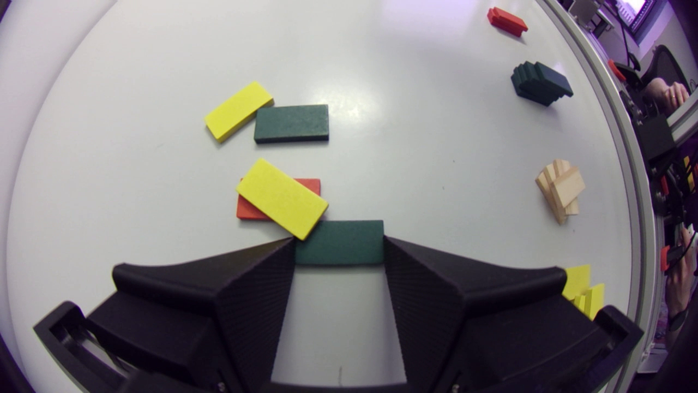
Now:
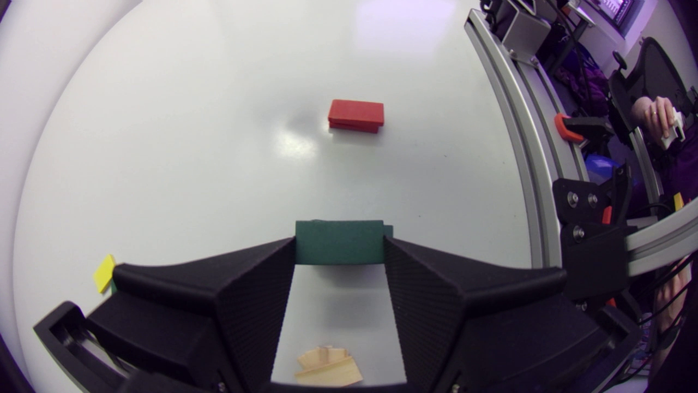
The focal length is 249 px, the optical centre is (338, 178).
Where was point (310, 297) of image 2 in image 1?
[528, 124]
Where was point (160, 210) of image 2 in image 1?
[355, 40]
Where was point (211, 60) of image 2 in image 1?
out of view
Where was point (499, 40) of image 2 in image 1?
[565, 9]
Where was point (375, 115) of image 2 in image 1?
[522, 24]
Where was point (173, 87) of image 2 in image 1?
out of view
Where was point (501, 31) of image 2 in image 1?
[566, 3]
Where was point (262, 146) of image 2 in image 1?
[450, 19]
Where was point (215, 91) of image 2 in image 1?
out of view
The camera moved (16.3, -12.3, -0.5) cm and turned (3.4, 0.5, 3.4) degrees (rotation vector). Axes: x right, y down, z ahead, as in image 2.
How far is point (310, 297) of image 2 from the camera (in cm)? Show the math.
In image 1: (528, 124)
Lens distortion: too large to triangulate
Depth by eye ≈ 15.6 cm
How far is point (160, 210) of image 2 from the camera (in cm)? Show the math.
In image 1: (355, 40)
Lens distortion: too large to triangulate
Depth by eye ≈ 17.7 cm
